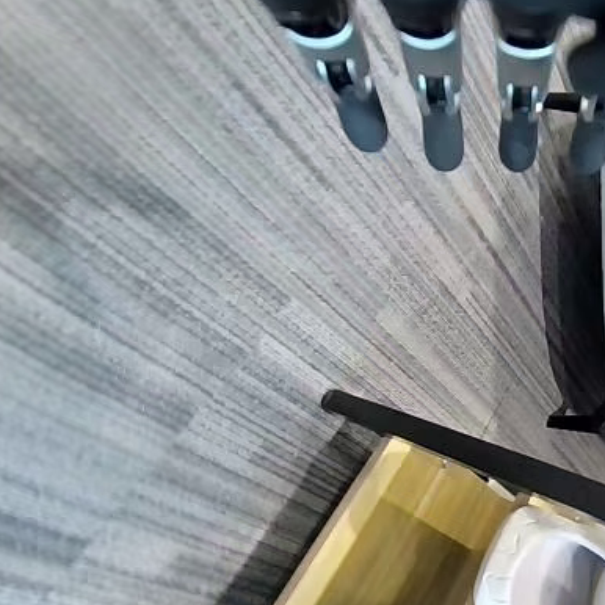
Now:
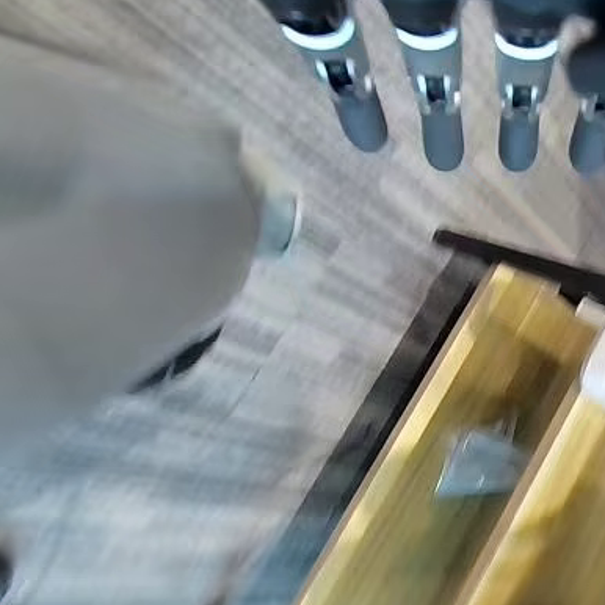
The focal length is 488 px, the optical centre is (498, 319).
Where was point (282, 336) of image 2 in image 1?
[93, 541]
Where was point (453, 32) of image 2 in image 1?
on the gripper
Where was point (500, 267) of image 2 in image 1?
[394, 440]
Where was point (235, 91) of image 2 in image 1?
[80, 243]
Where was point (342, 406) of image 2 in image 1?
out of view
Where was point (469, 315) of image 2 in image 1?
[352, 500]
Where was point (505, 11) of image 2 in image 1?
on the gripper
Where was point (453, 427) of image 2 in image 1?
out of view
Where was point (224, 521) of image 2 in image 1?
out of view
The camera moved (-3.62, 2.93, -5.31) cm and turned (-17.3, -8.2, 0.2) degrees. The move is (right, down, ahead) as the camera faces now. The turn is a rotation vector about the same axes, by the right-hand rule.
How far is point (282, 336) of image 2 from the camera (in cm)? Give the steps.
In image 1: (93, 541)
Lens distortion: small
With the camera's turn undone = (93, 541) rotated by (17.3, 8.2, -0.2) degrees = (225, 369)
Shift in x = 225 - 282 = -57 px
Pixels from centre = 225 - 498 = -273 px
Depth = (focal length · move right - pixels from centre · move ahead) / shift = (488 · (-3.62) - (-273) · (-5.31)) / (-57) = (-1766.56 - 1449.63) / (-57) = -3216.19 / (-57) = 56.4 cm
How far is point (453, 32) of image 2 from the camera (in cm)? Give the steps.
In image 1: it moves with the camera, so can't triangulate
Estimated depth ≈ 11.0 cm
